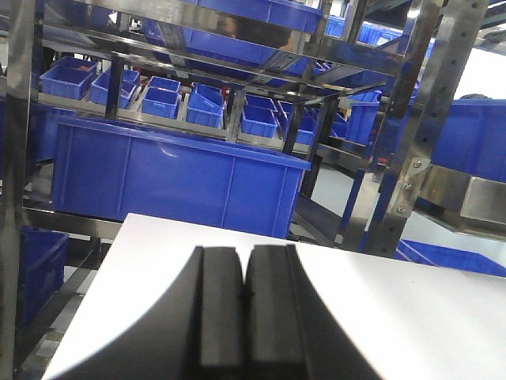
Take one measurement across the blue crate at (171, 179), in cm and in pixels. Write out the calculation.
Physical size ≈ 44.2 cm
Edges: (55, 161), (295, 199)
Apparent size = sqrt((295 - 55)^2 + (199 - 161)^2) = 243 px
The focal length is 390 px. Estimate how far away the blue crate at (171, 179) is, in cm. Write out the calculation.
Distance = focal length * physical size / apparent size = 390 * 44.2 / 243 = 70.9 cm
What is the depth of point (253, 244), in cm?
63.2
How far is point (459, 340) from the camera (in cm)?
51.7
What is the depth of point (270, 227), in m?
0.752
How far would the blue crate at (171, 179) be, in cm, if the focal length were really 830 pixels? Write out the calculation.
Distance = focal length * physical size / apparent size = 830 * 44.2 / 243 = 151.0 cm
